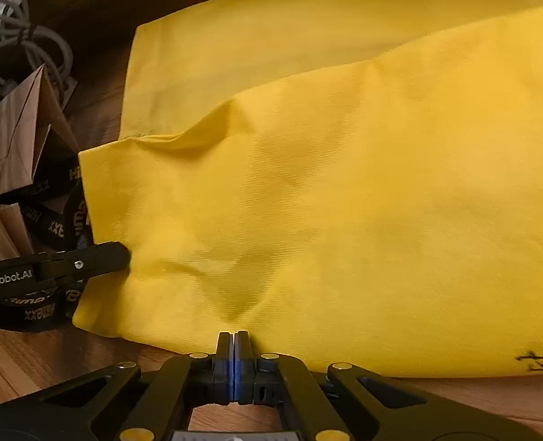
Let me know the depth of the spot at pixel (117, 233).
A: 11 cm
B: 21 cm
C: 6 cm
B
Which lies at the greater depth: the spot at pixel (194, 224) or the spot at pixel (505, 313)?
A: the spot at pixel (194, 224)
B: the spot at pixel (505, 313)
A
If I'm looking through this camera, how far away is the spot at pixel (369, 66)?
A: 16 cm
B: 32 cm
A
